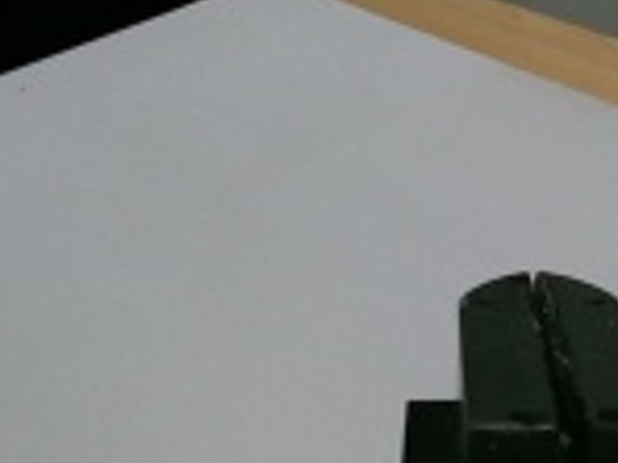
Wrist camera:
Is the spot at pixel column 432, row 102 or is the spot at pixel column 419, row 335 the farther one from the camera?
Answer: the spot at pixel column 432, row 102
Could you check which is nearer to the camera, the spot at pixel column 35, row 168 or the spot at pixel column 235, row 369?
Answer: the spot at pixel column 235, row 369
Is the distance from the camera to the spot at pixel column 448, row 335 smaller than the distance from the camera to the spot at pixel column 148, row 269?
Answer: yes
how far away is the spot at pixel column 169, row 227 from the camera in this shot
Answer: about 37.4cm
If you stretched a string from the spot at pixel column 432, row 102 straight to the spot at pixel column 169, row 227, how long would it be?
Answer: about 14.0cm
